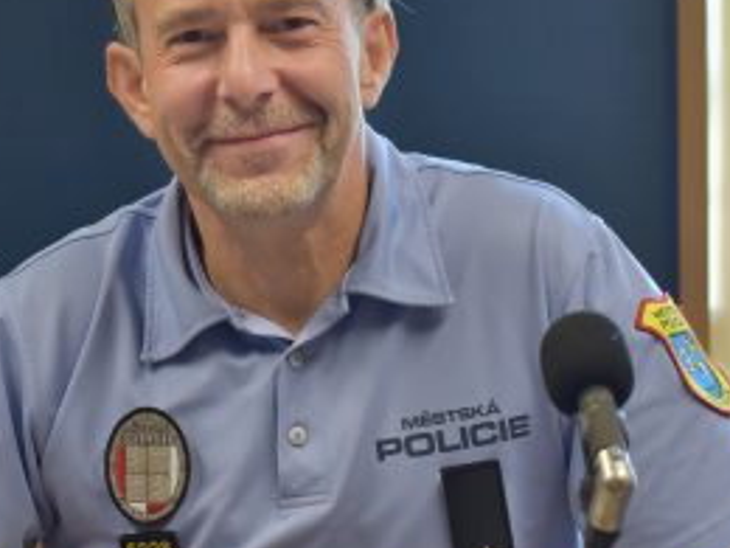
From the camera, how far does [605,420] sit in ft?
3.91

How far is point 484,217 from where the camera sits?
6.38ft

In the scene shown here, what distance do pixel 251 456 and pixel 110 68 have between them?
17.2 inches

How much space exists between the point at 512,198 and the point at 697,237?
0.75 meters

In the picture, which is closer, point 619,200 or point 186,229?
point 186,229

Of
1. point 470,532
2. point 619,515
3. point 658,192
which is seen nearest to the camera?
point 619,515

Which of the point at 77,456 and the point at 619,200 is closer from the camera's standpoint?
the point at 77,456

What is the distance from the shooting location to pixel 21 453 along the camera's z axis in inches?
74.5

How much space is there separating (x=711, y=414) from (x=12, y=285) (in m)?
0.66

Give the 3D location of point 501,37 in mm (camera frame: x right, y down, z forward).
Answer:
(175, -305, 2691)

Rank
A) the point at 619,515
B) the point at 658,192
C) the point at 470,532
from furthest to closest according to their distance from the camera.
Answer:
the point at 658,192, the point at 470,532, the point at 619,515

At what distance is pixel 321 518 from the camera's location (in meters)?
1.78

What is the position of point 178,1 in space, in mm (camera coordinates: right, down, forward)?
(-167, -244, 1836)

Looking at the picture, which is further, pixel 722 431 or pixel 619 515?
pixel 722 431

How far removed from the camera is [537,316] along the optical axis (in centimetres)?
188

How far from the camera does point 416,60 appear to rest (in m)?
2.70

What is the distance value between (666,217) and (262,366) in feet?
3.18

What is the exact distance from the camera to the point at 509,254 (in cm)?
191

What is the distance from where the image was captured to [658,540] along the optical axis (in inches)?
70.5

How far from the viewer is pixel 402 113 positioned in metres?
2.70

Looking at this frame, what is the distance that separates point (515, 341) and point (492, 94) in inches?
34.7

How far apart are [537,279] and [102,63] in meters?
1.04

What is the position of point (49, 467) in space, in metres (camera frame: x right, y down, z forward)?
(-0.29, 0.18, 1.87)
